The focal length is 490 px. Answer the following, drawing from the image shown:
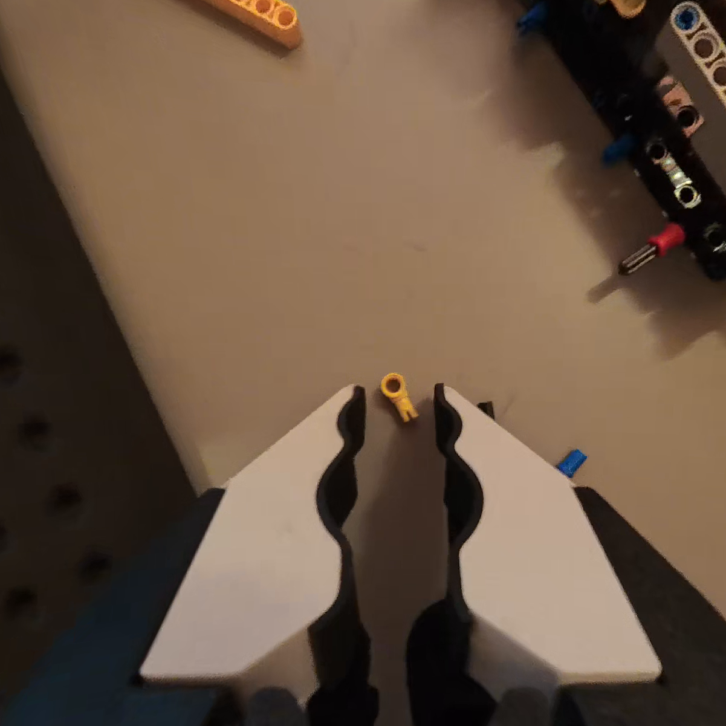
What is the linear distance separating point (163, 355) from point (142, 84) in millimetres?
88

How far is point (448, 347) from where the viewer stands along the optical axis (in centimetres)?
16.0

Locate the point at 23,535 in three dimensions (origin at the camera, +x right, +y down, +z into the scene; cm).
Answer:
(-9.7, 5.2, 14.4)

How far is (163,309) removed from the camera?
0.17 meters

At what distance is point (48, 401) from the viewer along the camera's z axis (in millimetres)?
151

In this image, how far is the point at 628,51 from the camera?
0.468 feet

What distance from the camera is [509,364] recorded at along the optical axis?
0.16 m

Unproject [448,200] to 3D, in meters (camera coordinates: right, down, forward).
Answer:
(0.029, -0.050, 0.167)

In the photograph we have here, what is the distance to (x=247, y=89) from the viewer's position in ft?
0.59

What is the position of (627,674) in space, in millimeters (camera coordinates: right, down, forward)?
(34, 40, 54)

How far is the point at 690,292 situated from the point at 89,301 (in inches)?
7.51

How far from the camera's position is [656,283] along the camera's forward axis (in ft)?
0.51

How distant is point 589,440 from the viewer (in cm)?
15.0

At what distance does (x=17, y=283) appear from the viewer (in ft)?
0.52
